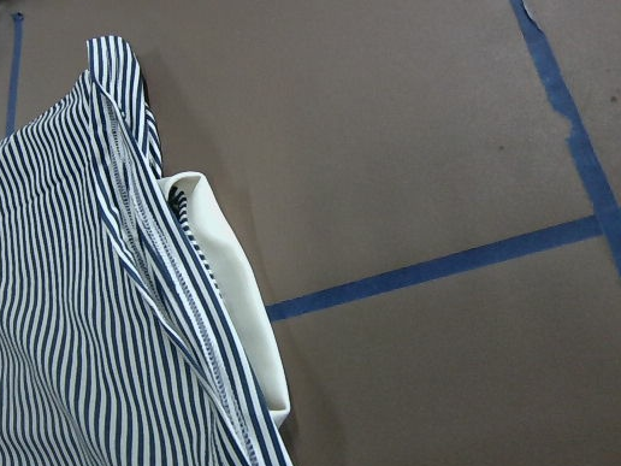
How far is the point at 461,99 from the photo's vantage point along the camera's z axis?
0.301 meters

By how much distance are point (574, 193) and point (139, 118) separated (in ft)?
0.905

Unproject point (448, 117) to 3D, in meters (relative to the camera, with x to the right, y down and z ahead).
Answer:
(0.074, -0.063, 0.301)

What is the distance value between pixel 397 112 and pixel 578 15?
0.104 metres

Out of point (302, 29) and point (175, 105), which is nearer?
point (302, 29)

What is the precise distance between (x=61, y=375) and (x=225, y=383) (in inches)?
4.93

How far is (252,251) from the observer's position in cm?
32.9

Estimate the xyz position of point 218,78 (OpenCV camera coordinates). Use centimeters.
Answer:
(-6.4, -10.7, 38.1)

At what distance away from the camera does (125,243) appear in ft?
1.101

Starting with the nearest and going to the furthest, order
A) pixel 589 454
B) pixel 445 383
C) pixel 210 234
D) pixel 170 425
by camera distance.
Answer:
1. pixel 589 454
2. pixel 445 383
3. pixel 170 425
4. pixel 210 234

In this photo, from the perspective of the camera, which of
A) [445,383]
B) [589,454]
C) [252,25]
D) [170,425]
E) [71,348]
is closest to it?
[589,454]

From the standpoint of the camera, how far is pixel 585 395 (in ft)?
0.781

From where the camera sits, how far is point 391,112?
31.6cm

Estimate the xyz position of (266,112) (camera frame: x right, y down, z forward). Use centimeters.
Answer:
(-2.8, -7.7, 35.4)

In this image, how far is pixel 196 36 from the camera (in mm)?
403

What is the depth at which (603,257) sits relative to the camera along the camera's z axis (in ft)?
0.820

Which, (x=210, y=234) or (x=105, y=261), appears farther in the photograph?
(x=105, y=261)

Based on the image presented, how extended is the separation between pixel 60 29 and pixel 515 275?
1.412 ft

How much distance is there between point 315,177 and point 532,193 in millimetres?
118

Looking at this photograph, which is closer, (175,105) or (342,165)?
(342,165)

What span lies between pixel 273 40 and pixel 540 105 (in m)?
0.179

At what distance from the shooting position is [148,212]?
338mm

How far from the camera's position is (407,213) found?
294 mm
